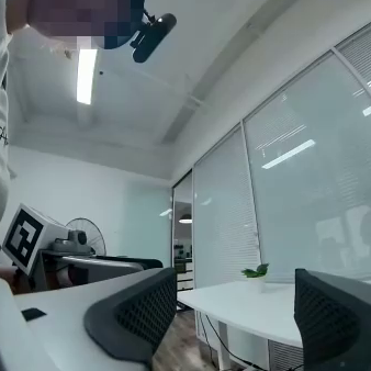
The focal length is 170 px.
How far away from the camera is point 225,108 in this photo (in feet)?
6.410

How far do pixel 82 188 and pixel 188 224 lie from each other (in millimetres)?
1850

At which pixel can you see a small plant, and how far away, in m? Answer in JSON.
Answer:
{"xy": [257, 270], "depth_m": 0.808}

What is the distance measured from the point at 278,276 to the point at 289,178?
685 millimetres

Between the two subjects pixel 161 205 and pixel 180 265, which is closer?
pixel 180 265

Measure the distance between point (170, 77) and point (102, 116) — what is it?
1498 millimetres

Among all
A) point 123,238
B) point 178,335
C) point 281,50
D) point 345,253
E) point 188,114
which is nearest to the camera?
point 345,253

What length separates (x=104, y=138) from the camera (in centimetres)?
310.1

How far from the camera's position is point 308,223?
2.599 ft

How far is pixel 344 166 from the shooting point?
0.641 metres

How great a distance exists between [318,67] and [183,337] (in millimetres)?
3003

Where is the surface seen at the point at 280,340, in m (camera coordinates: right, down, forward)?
(0.210, 0.400, 0.278)

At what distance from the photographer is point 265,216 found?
1116 mm

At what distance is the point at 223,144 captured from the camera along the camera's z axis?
6.080 ft

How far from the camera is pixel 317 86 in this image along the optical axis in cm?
84.2

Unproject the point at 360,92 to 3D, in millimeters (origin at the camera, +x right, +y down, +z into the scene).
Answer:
(977, -581, 554)

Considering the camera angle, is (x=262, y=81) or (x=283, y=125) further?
(x=262, y=81)

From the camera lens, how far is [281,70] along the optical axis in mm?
1181
